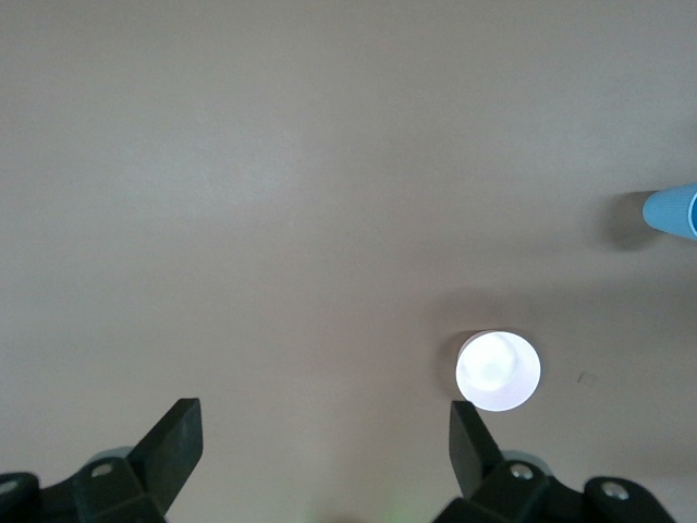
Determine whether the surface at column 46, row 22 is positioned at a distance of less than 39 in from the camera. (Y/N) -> Y
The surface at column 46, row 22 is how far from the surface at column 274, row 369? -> About 23.3 in apart.
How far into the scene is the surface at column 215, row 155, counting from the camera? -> Roughly 23.9 in.
